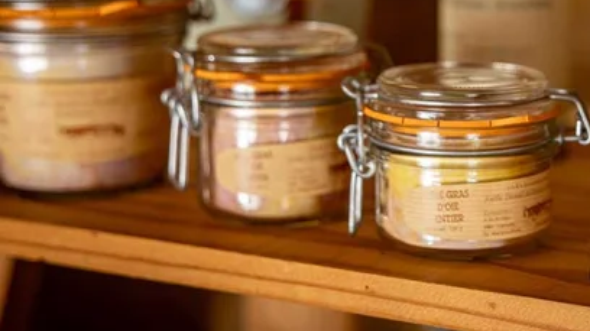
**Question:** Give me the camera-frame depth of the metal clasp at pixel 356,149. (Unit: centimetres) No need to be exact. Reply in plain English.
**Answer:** Along the camera's viewing axis, the metal clasp at pixel 356,149 is 86 centimetres out.

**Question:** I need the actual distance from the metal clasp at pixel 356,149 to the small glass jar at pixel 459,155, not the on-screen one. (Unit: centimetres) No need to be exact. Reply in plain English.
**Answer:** The metal clasp at pixel 356,149 and the small glass jar at pixel 459,155 are 6 centimetres apart.

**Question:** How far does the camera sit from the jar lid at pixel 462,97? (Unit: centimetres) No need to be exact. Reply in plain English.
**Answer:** The jar lid at pixel 462,97 appears at a camera distance of 83 centimetres.

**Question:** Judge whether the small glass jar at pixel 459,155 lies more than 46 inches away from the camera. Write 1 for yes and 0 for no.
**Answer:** 0

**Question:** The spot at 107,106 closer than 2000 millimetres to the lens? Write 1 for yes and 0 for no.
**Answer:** 1

